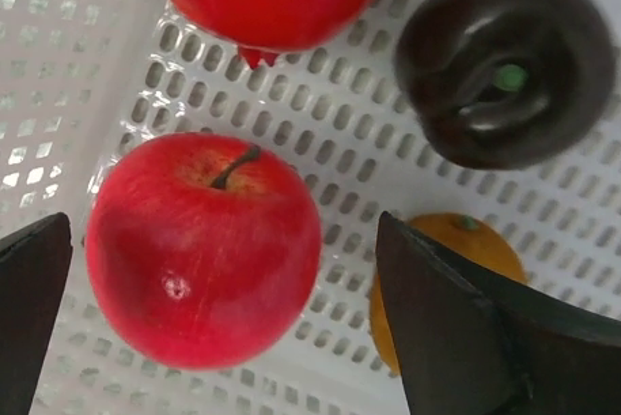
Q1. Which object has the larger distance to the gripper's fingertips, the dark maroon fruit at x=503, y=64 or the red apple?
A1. The dark maroon fruit.

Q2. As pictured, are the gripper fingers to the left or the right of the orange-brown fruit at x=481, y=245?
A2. Left.

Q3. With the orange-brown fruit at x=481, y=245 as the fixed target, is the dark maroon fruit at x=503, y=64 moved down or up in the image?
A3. Down.

